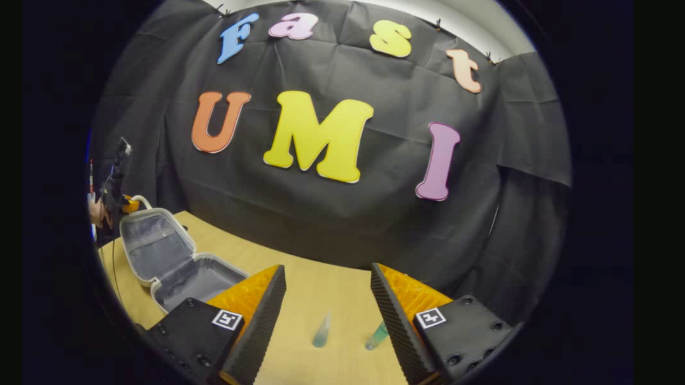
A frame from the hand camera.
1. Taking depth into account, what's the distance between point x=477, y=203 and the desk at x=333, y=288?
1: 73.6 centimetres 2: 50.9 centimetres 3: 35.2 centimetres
1
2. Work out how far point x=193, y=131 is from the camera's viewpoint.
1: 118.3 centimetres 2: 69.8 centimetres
2
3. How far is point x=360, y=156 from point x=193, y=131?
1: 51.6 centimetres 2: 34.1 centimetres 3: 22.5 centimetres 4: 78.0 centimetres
4
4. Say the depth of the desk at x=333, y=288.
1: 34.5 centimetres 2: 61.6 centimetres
2
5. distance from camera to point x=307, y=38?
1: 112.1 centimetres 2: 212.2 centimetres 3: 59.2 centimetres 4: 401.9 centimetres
3
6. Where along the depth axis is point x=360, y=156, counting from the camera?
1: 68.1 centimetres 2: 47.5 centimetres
1
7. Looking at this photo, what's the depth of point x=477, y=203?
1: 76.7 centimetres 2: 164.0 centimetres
1
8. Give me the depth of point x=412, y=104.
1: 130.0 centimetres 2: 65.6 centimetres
2
